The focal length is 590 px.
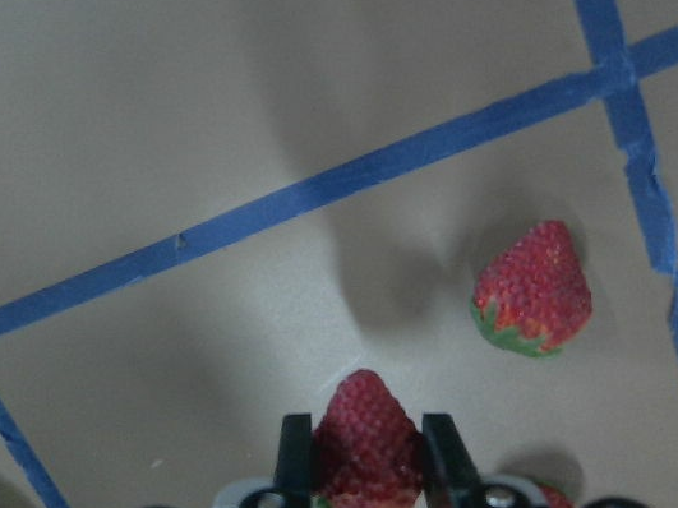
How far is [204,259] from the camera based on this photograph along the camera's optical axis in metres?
0.191

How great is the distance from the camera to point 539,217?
17.8cm

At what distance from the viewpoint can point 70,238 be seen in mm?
193

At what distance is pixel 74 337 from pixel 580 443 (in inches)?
6.96

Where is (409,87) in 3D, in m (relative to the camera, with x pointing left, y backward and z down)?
(-0.020, -0.167, -0.047)

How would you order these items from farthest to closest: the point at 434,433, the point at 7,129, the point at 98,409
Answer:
1. the point at 98,409
2. the point at 7,129
3. the point at 434,433

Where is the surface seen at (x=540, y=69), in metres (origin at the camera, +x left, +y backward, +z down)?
(-0.055, -0.163, -0.051)

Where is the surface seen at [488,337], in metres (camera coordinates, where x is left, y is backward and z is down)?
(-0.042, -0.171, 0.024)

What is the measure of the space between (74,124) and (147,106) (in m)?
0.025

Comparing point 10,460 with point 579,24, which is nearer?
point 579,24

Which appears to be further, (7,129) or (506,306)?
(7,129)

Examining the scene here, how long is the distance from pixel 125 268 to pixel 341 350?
77mm

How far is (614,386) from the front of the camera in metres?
0.194

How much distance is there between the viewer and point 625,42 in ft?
0.522

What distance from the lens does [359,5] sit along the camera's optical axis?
6.35 inches

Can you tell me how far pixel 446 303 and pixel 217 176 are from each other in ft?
0.269

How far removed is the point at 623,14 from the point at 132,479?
0.738 feet

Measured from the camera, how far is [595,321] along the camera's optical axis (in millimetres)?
187

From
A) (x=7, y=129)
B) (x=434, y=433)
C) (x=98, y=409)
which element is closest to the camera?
(x=434, y=433)

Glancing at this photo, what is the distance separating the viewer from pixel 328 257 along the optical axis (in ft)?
0.614

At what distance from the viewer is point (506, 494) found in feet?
0.378

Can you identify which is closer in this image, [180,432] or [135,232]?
[135,232]

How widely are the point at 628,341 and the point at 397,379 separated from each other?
0.073 metres
